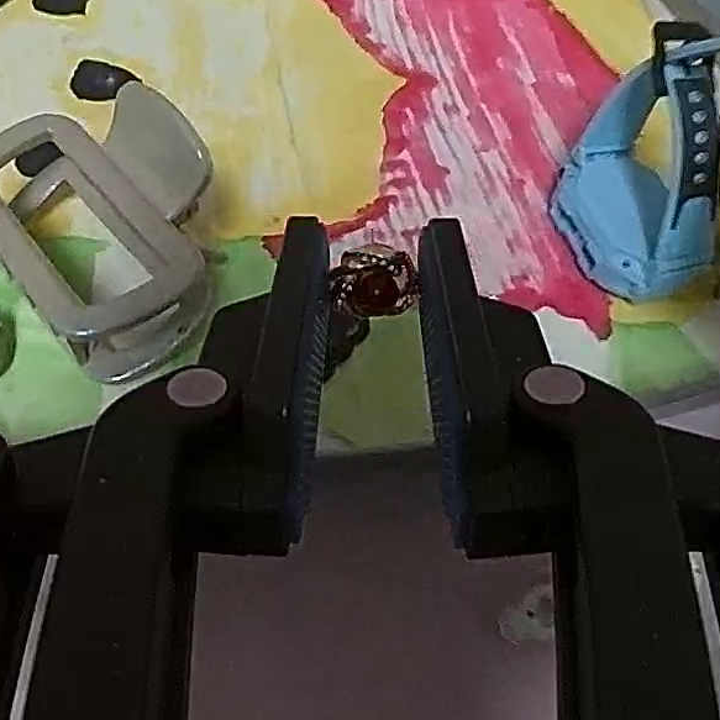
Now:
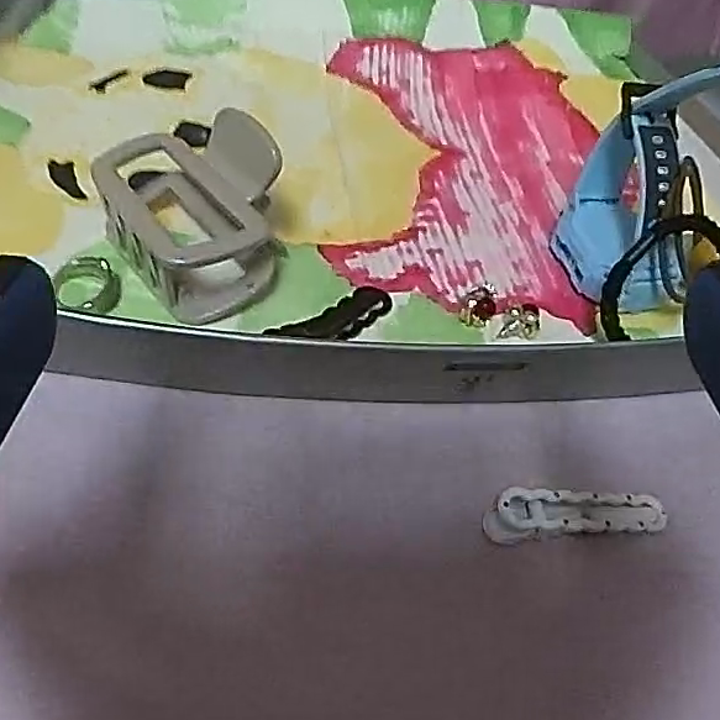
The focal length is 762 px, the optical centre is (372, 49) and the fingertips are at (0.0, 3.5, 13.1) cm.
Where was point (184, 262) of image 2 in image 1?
[90, 331]
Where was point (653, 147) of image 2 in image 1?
[691, 107]
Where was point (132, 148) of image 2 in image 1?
[14, 140]
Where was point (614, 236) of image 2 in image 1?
[630, 205]
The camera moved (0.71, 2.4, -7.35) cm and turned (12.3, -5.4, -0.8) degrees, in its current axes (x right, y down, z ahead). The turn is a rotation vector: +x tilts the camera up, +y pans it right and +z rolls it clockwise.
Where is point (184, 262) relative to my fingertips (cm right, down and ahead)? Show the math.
In image 1: (90, 331)
Lens distortion: large, but it mostly cancels out here
Without the rotation = (90, 331) rotated by (-12.3, 5.4, 0.8) degrees = (138, 519)
Shift in y = 519 - 262 = 257 px
Pixels from centre = 519 - 49 = 470 px
Depth = (focal length * move down - pixels from centre * move ahead) / shift = (762 * 2.4 - 470 * (-7.35)) / 257 = (1828.8 - (-3454.5)) / 257 = 5283.3 / 257 = 20.6 cm
Right of the camera: about -5.3 cm
Down from the camera: about 6.0 cm
Offset = (right, down, depth) - fingertips = (-5.3, 6.0, 20.6) - (0.0, 3.5, 13.1) = (-5.3, 2.5, 7.5) cm
Is that point where the fingertips would close? no
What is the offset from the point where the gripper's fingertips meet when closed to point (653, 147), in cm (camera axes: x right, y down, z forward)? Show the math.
In image 1: (691, 107)
Lens distortion: large, but it mostly cancels out here
Without the rotation = (691, 107) rotated by (-12.3, 5.4, 0.8) degrees = (793, 289)
Shift in y = 289 - 147 = 142 px
Pixels from centre = 289 - 49 = 240 px
Depth = (focal length * move down - pixels from centre * move ahead) / shift = (762 * 2.4 - 240 * (-7.35)) / 142 = (1828.8 - (-1764)) / 142 = 3592.8 / 142 = 25.3 cm
Right of the camera: about 9.9 cm
Down from the camera: about 3.4 cm
Offset = (right, down, depth) - fingertips = (9.9, 3.4, 25.3) - (0.0, 3.5, 13.1) = (9.9, -0.1, 12.2) cm
Is that point where the fingertips would close? no
